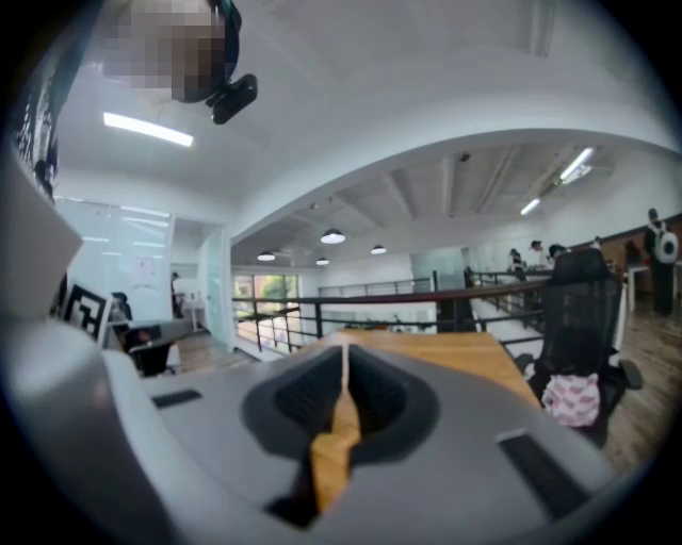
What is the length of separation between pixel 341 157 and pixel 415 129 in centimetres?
76.6

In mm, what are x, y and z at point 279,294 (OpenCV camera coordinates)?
(-2955, 1185, 6937)

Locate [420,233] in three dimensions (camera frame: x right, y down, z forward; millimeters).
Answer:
(3222, -1482, 6398)

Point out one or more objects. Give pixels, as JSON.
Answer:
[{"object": "chair", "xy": [580, 319]}]

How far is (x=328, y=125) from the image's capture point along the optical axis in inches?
63.82

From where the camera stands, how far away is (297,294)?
7692 millimetres

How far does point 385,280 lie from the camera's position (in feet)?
23.15

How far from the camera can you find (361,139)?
1.36m

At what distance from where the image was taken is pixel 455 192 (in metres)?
4.23

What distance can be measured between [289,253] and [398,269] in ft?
15.08

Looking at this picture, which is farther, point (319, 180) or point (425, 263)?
point (425, 263)

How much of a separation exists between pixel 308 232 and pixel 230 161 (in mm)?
4436

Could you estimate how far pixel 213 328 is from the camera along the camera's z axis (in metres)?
2.70

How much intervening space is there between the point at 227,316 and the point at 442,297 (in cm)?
319.0

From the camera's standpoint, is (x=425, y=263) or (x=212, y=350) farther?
(x=425, y=263)

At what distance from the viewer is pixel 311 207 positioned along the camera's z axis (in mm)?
3524

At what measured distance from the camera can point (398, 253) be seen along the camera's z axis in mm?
6813

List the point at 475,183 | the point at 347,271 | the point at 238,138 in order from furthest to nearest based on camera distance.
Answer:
the point at 347,271 → the point at 475,183 → the point at 238,138
